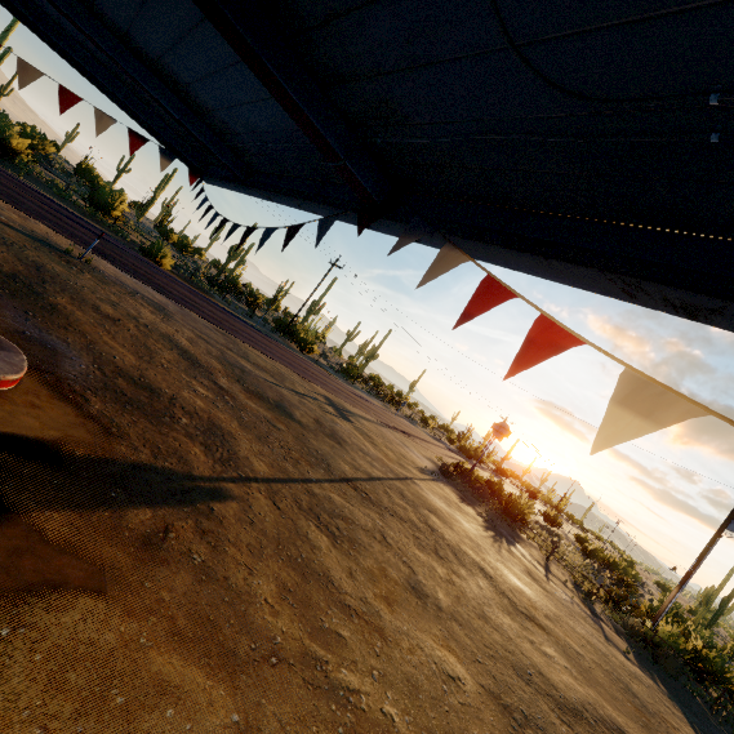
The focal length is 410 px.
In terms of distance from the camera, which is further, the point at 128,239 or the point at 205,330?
the point at 128,239

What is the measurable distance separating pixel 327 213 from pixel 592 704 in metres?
10.6

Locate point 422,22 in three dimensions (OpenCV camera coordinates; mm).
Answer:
(242, -1505, 1797)

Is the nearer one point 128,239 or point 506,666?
point 506,666

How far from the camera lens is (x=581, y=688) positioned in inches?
348

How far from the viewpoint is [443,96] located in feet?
6.94

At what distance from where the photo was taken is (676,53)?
128 cm

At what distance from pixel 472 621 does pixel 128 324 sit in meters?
10.4

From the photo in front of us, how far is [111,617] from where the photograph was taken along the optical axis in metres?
3.51

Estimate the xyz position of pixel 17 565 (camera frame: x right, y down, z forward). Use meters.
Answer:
(-2.81, 1.60, 3.32)

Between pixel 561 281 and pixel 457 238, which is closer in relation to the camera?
pixel 561 281

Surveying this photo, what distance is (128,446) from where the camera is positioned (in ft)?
19.6

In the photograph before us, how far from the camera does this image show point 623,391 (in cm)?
164

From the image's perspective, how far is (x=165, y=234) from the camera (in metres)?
44.1

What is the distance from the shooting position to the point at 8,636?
292 centimetres

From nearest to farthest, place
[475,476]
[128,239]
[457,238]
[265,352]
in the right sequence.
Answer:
[457,238] → [265,352] → [128,239] → [475,476]

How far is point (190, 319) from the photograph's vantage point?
51.5 ft

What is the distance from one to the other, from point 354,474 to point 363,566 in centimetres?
467

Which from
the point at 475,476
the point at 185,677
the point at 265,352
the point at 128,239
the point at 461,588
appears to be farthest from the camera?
the point at 475,476

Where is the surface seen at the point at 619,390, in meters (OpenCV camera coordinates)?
(1.01, 0.09, 1.65)

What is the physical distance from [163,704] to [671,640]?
22.1 metres

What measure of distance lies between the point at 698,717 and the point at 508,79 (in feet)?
64.8

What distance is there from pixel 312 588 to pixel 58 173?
42459 millimetres
